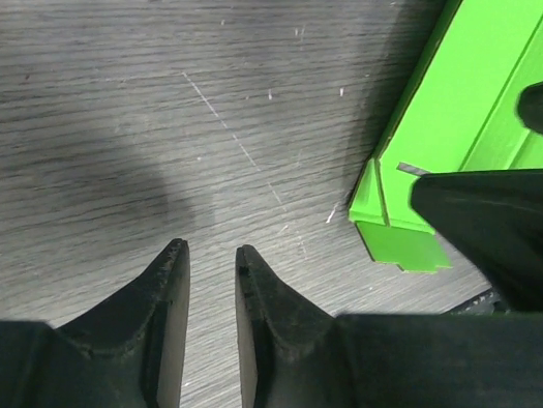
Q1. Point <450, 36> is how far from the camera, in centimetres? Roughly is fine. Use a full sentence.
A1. From the lens, point <450, 36> is about 20 centimetres away.

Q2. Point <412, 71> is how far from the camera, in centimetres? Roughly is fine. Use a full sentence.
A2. From the lens, point <412, 71> is about 20 centimetres away.

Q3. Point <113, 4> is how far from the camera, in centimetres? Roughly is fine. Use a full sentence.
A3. From the lens, point <113, 4> is about 11 centimetres away.

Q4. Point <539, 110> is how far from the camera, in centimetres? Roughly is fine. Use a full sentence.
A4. From the lens, point <539, 110> is about 15 centimetres away.

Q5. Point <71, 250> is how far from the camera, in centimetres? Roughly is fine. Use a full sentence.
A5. From the lens, point <71, 250> is about 13 centimetres away.

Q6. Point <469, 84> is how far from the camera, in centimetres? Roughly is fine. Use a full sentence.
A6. From the lens, point <469, 84> is about 23 centimetres away.

